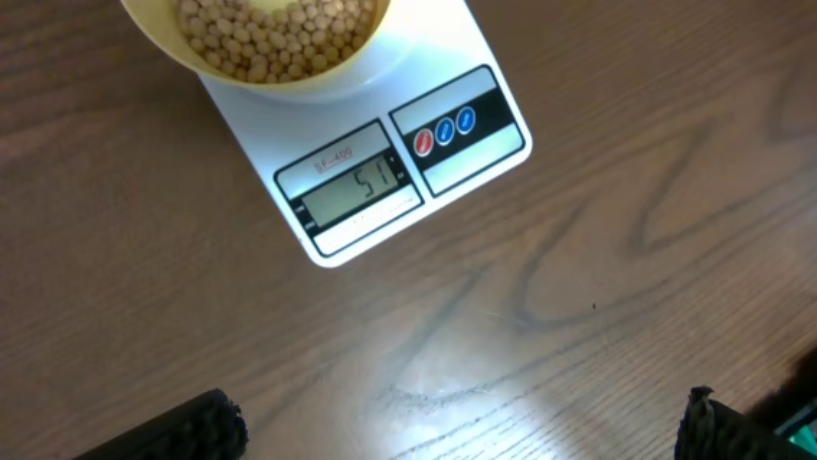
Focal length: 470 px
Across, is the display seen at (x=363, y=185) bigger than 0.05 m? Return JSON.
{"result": false}
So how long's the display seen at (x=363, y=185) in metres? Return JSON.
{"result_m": 0.052}
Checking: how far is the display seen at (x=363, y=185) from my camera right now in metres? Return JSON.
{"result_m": 0.270}
